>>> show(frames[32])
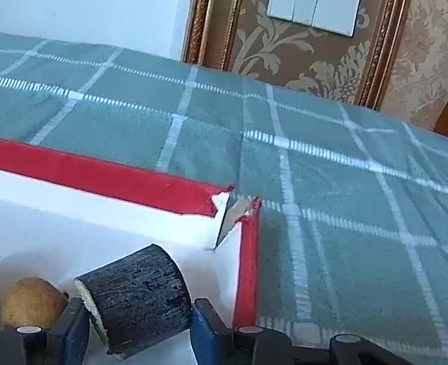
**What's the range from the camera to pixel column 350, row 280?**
about 0.235 meters

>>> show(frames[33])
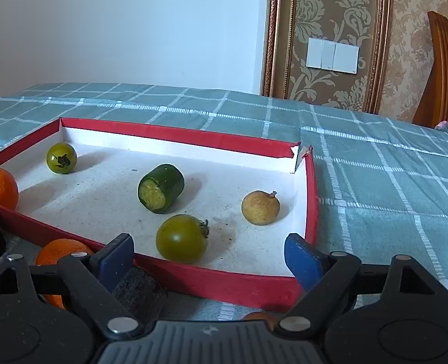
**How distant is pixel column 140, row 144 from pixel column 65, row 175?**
about 0.096 meters

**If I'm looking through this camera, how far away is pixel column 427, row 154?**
about 0.411 meters

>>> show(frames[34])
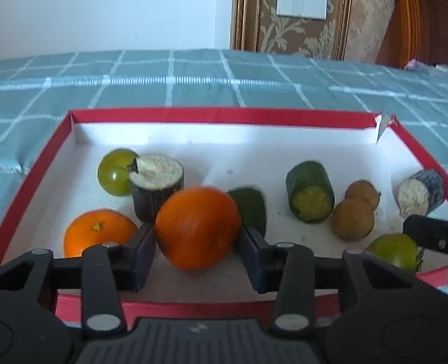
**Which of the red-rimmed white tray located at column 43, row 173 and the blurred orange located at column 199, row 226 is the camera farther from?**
the red-rimmed white tray

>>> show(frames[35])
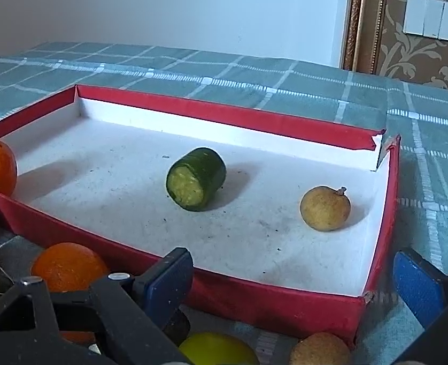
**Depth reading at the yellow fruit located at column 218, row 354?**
about 0.137 meters

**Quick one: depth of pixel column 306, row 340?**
about 0.152 meters

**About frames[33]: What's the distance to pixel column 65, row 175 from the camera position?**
about 0.278 meters

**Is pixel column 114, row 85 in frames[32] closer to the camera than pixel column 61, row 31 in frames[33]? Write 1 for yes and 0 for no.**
1

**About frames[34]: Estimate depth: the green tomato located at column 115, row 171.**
about 0.200 meters

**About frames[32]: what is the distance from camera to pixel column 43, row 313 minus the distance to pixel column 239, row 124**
about -0.244 meters

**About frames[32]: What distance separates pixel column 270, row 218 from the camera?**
about 0.269 meters

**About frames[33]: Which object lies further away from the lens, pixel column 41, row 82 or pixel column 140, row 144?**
pixel column 41, row 82

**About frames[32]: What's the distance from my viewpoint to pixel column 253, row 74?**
about 0.765 meters

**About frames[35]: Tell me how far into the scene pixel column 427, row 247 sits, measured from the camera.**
about 0.228 meters

